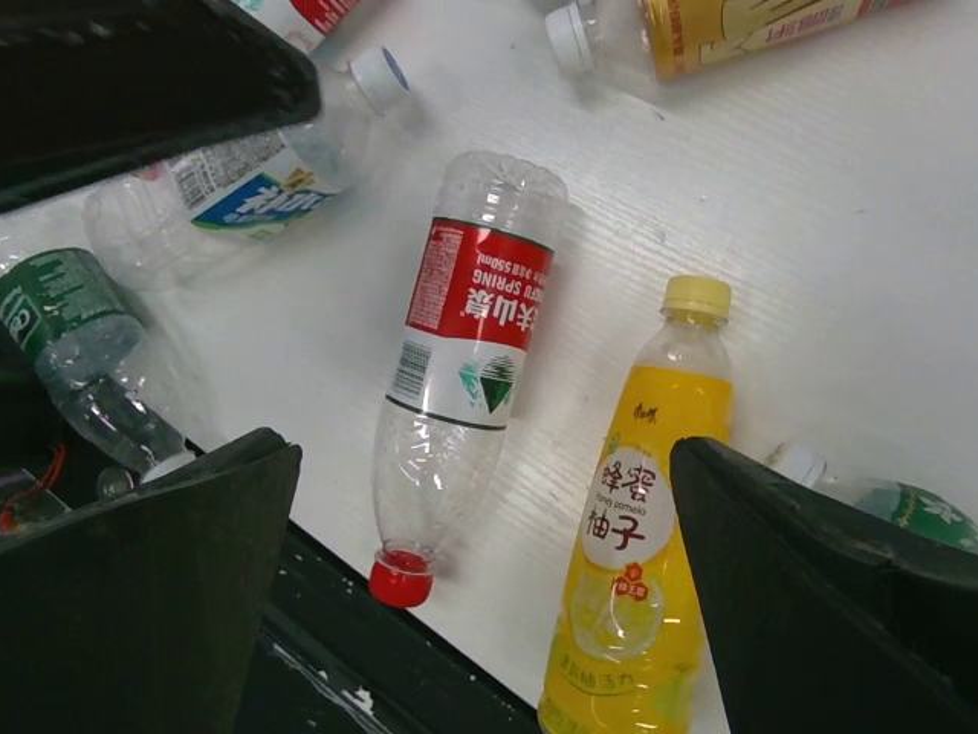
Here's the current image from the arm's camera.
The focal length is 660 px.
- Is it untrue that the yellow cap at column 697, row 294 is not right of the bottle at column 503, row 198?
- Yes
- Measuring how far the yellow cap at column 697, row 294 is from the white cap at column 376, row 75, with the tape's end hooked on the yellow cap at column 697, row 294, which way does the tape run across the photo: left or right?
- Left
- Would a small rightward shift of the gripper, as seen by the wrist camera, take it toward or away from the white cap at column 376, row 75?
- Away from
